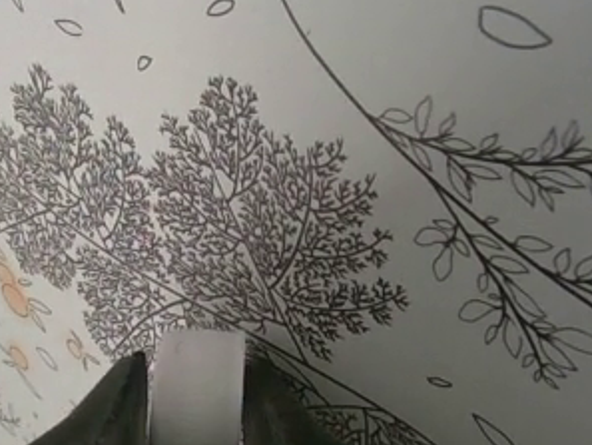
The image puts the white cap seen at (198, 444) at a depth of 13.0 cm.
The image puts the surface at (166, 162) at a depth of 13.9 cm.
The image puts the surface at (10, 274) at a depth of 19.8 cm.
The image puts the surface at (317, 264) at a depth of 12.6 cm.
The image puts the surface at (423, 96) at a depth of 10.2 cm.
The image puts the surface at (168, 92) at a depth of 13.1 cm.
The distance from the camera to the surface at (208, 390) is 13.3 cm.
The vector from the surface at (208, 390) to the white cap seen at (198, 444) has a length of 0.9 cm.
